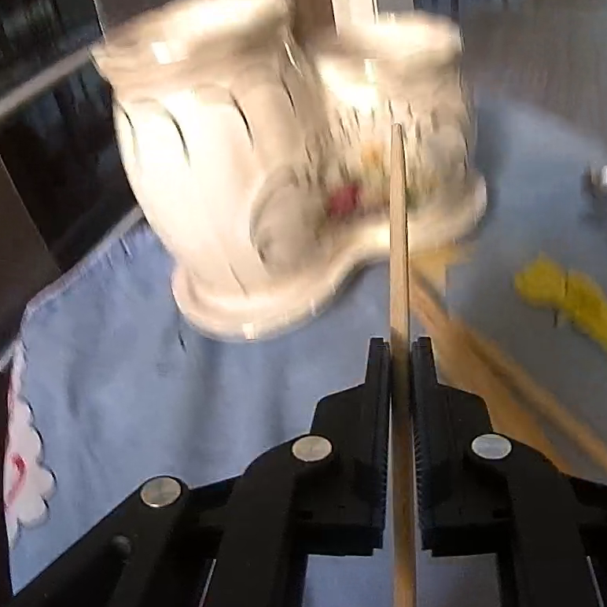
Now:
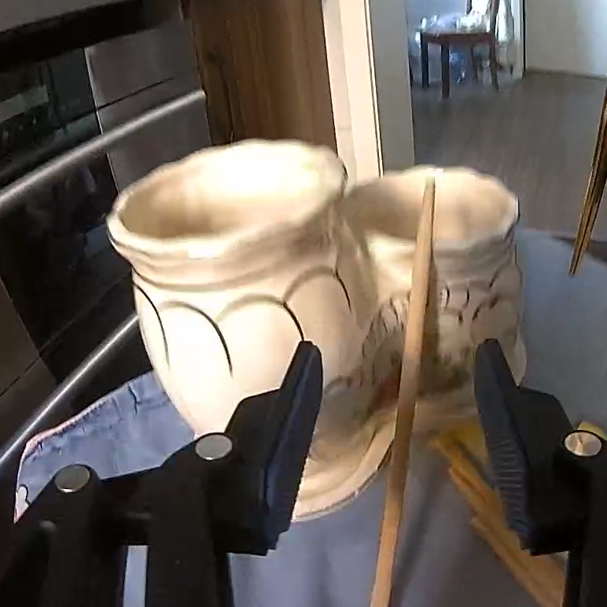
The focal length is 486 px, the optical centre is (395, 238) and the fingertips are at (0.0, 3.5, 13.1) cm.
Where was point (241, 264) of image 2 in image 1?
[198, 69]
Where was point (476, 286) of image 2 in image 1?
[417, 105]
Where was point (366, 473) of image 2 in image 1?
[323, 296]
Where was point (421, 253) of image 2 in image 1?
[366, 74]
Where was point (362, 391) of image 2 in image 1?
[311, 195]
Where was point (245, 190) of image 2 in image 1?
[211, 21]
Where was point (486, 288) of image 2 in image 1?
[428, 109]
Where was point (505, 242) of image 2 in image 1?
[447, 68]
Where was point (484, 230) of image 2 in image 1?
[423, 54]
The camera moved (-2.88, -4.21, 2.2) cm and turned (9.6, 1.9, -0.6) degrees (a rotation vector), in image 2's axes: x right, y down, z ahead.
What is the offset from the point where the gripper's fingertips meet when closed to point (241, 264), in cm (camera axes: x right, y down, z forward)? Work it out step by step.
In image 1: (198, 69)
Lens distortion: too large to triangulate
Estimated depth: about 13.0 cm
Right of the camera: about -4.3 cm
Down from the camera: about 0.7 cm
Offset = (right, down, depth) - fingertips = (-4.3, 0.7, 13.0) - (0.0, 3.5, 13.1) = (-4.3, -2.8, -0.1) cm
Between the fingers? no
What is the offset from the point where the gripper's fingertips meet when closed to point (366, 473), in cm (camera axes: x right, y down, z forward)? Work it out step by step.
In image 1: (323, 296)
Lens distortion: too large to triangulate
Estimated depth: about 19.9 cm
Right of the camera: about -1.3 cm
Down from the camera: about 10.5 cm
Offset = (right, down, depth) - fingertips = (-1.3, 10.5, 19.9) - (0.0, 3.5, 13.1) = (-1.3, 7.0, 6.8) cm
Between the fingers? no
